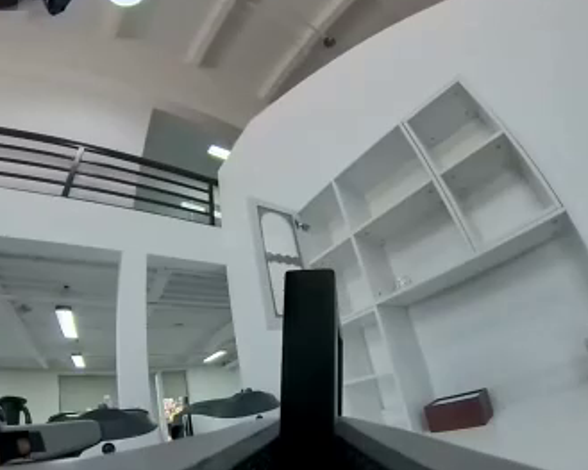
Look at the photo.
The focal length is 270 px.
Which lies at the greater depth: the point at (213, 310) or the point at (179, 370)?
The point at (179, 370)
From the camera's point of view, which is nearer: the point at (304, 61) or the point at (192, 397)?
The point at (304, 61)
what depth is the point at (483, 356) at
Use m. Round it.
Roughly 0.8 m
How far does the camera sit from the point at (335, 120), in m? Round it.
Roughly 1.8 m
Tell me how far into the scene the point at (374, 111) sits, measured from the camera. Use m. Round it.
Roughly 1.5 m
